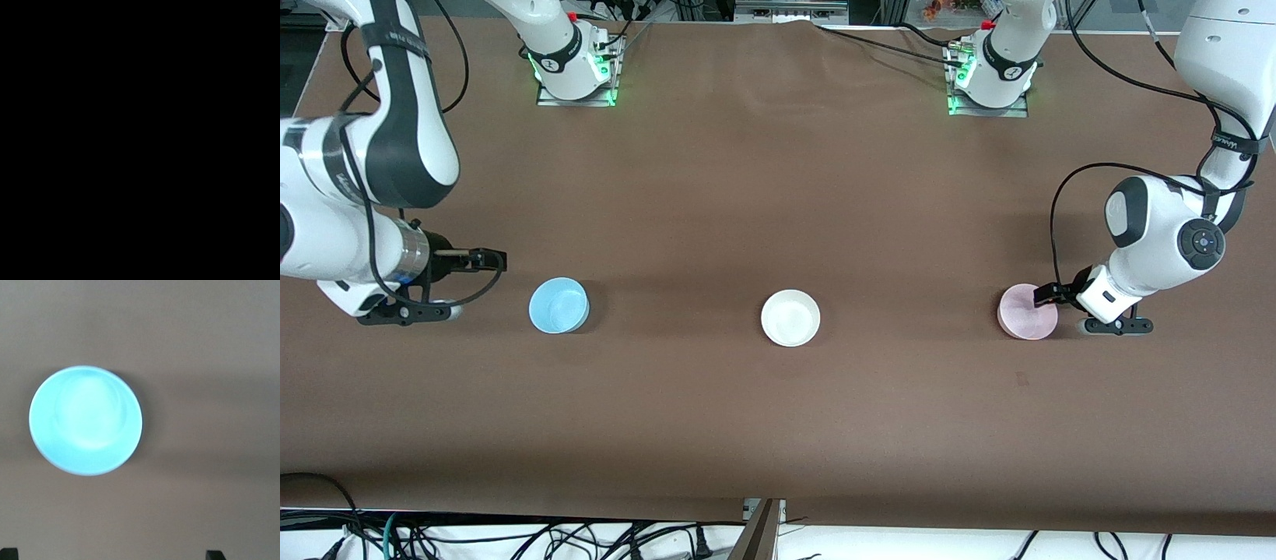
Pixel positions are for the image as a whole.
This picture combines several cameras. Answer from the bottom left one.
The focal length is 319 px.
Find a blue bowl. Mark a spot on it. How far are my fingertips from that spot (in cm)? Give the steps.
Where the fingertips would meet: pixel (114, 557), depth: about 16.4 cm
Blue bowl: pixel (86, 420), depth: about 37.9 cm
Ahead = object depth - fingertip depth = 37.9 - 16.4 = 21.5 cm
Right of the fingertips: about -4.8 cm
Down from the fingertips: about -8.5 cm
Total distance = sqrt(ahead^2 + right^2 + down^2) = sqrt(21.5^2 + (-4.8)^2 + (-8.5)^2) = 23.6 cm
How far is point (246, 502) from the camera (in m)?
0.417
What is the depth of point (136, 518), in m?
0.424
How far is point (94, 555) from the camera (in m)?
0.443
